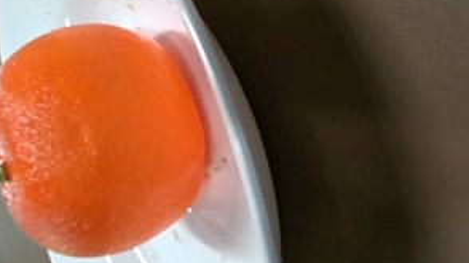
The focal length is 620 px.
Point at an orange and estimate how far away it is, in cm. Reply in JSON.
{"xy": [90, 113], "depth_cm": 16.5}
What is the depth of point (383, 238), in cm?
16.0
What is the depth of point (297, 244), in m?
0.190
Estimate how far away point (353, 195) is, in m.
0.164
